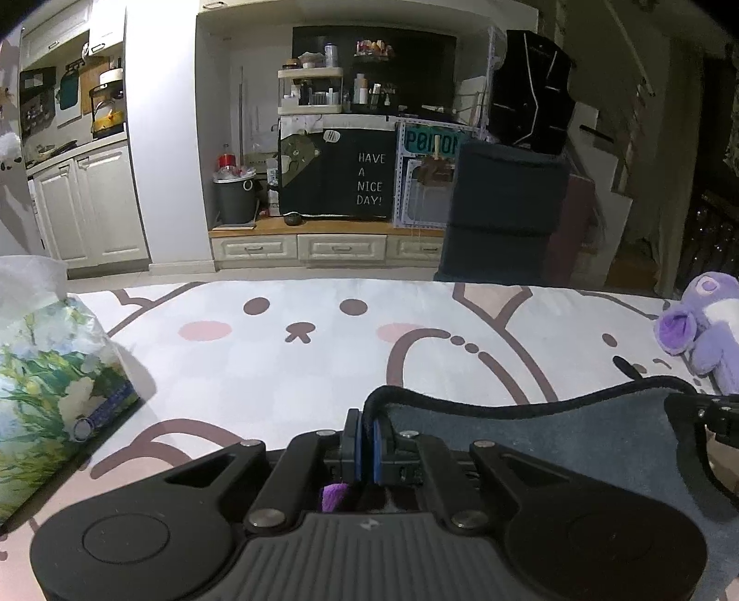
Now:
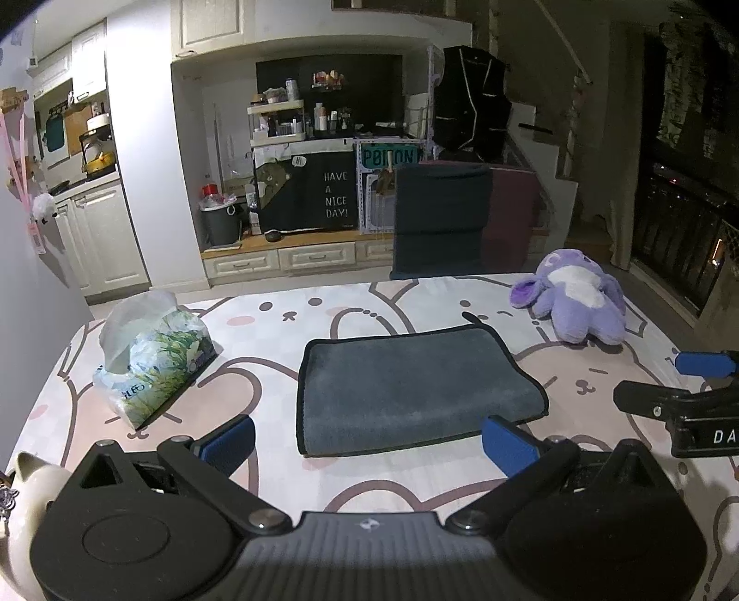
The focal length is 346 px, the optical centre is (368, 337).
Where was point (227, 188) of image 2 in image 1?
[246, 162]
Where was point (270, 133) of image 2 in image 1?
[302, 101]
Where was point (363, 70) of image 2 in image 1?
[412, 48]
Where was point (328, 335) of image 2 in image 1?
[383, 389]
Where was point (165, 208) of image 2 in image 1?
[173, 176]
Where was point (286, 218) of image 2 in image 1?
[310, 201]
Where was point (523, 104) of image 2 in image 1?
[585, 105]
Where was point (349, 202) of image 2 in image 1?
[384, 189]
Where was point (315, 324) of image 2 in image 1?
[354, 356]
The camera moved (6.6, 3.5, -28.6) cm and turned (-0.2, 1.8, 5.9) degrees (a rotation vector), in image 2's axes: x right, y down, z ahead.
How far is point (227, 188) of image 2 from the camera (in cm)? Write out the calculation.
Same point in image 1: (246, 162)
Lens distortion: too large to triangulate
Depth by eye ≈ 208.9 cm
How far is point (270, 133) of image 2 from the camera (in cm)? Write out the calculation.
Same point in image 1: (302, 101)
Lens distortion: too large to triangulate
Depth by eye ≈ 169.6 cm
